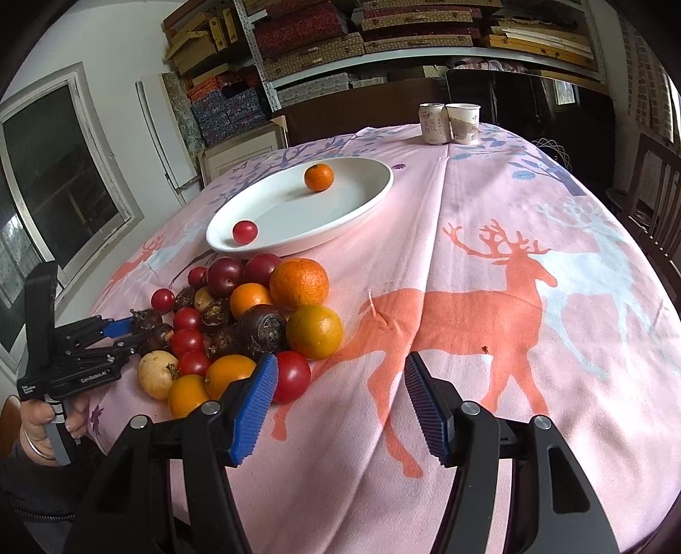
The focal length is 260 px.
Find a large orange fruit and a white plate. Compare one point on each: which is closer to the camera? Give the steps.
Large orange fruit: at (299, 281), depth ≈ 18.8 cm
White plate: at (294, 218), depth ≈ 33.5 cm
Comparison: 18.8 < 33.5
Answer: large orange fruit
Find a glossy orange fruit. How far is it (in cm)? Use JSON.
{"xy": [247, 295], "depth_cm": 19.2}
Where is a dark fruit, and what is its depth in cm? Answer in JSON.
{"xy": [261, 327], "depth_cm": 16.4}
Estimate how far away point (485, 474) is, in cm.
4.5
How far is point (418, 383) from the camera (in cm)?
9.6
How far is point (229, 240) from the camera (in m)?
0.317
